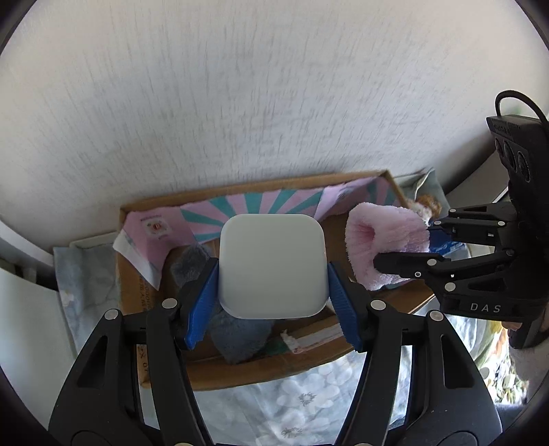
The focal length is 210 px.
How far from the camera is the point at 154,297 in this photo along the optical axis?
8.15 inches

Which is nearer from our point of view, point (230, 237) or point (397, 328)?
point (397, 328)

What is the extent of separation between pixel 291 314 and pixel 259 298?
0.019m

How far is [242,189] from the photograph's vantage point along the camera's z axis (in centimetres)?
20.8

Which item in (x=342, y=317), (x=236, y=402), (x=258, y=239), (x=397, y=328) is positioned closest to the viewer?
(x=397, y=328)

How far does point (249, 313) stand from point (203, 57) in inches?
6.42

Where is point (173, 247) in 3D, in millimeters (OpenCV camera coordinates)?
(-130, 31, 253)

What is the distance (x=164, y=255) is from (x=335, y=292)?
0.727 ft

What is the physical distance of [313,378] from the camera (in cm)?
24.5

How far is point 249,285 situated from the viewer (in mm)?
106

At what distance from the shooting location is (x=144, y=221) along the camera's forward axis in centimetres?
19.7

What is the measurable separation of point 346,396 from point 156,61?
444 mm

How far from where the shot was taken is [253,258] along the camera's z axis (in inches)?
4.38

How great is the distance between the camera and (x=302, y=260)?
11.2 cm

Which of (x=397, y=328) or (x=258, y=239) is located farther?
(x=258, y=239)

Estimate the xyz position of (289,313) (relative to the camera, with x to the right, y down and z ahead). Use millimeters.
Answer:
(9, 46, 103)

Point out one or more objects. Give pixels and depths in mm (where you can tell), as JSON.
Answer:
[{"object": "cardboard box", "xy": [240, 371]}, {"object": "white lidded container", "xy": [272, 264], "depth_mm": 110}]

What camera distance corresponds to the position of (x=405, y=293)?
0.810ft
